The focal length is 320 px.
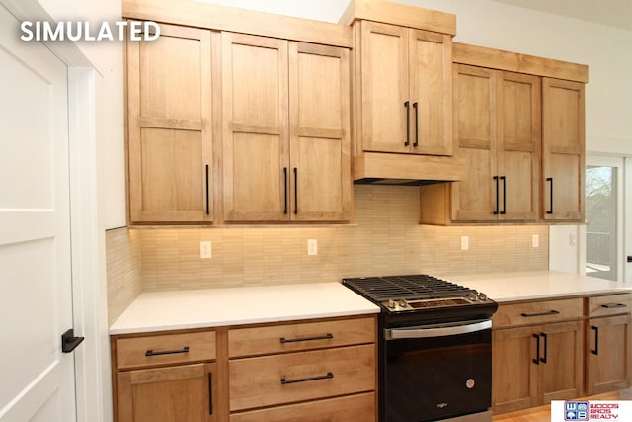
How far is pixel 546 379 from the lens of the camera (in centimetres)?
212

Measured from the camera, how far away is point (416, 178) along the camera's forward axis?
2012mm

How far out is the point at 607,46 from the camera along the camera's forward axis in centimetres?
303

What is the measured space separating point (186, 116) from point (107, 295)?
0.99 metres

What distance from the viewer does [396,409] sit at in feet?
5.69

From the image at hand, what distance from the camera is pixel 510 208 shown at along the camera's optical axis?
2.36m

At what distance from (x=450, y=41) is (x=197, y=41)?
5.30 feet

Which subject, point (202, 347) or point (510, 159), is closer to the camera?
point (202, 347)

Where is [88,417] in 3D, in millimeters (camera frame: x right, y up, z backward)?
(-933, -846, -1292)

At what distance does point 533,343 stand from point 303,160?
1.93 meters

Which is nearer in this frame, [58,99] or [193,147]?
[58,99]

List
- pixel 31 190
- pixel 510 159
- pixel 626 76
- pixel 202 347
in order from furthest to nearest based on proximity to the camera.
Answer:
1. pixel 626 76
2. pixel 510 159
3. pixel 202 347
4. pixel 31 190

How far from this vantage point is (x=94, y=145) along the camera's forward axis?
129 centimetres

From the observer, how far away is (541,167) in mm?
2418

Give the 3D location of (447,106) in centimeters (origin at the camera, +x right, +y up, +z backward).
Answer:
(87, 69, -209)

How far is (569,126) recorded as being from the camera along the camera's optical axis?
8.12 feet

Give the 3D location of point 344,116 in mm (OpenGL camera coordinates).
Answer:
(177, 597, -1986)

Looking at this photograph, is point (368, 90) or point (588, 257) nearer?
point (368, 90)

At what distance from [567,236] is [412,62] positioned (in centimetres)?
223

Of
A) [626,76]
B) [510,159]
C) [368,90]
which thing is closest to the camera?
[368,90]

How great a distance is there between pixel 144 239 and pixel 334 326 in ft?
4.35

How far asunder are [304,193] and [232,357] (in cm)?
97

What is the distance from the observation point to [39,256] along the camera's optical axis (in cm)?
108
